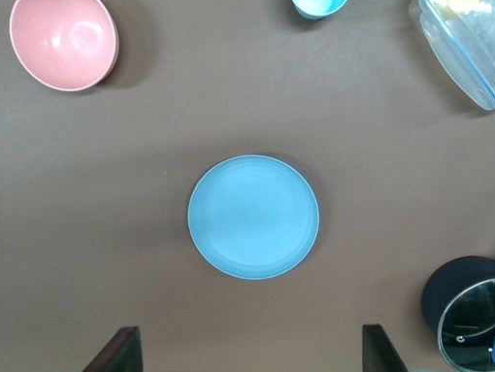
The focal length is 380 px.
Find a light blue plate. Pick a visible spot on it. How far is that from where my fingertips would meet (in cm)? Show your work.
Where the fingertips would meet: at (253, 330), depth ≈ 16.4 cm
Light blue plate: at (253, 216), depth ≈ 59.2 cm
Forward = object depth - fingertip depth = 59.2 - 16.4 = 42.8 cm
Right of the fingertips ≈ -2.7 cm
Down from the fingertips ≈ -2.5 cm
Distance = √(forward² + right² + down²) = √(42.8² + (-2.7)² + (-2.5)²) = 43.0 cm
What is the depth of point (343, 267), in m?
0.615
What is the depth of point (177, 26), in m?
0.526
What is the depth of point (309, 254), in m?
0.611
